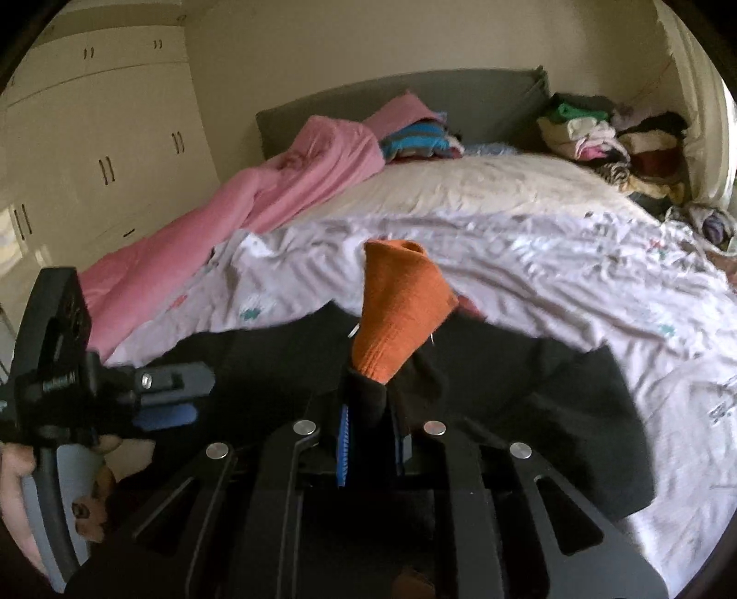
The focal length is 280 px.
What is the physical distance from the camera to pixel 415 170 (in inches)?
46.39

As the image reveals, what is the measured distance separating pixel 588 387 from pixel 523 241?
12.13 inches

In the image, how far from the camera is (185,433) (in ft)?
0.703

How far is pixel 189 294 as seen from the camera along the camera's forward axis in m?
0.545

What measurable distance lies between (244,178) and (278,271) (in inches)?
22.34

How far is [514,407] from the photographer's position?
191mm

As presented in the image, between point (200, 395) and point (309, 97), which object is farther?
point (309, 97)

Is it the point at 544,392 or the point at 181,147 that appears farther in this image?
the point at 181,147

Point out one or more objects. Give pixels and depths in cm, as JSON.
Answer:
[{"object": "pink blanket", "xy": [258, 192], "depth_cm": 88.1}, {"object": "grey headboard", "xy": [418, 88], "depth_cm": 144.9}, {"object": "white patterned sheet", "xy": [529, 258], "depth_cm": 38.0}]

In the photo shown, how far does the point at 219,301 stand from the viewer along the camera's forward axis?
480 mm

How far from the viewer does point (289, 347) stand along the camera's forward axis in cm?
30.0

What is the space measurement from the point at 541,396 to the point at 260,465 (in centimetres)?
21.8

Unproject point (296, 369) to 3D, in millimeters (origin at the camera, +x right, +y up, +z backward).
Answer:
(-69, -66, -269)

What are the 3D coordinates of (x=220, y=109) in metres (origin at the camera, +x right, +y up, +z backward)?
(-1.361, 1.801, -1.927)

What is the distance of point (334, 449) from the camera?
7.3 cm

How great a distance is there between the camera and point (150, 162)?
1.597 meters

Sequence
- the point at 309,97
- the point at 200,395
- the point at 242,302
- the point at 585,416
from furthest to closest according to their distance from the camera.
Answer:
1. the point at 309,97
2. the point at 242,302
3. the point at 585,416
4. the point at 200,395

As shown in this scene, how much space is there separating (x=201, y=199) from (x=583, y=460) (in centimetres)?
293.2
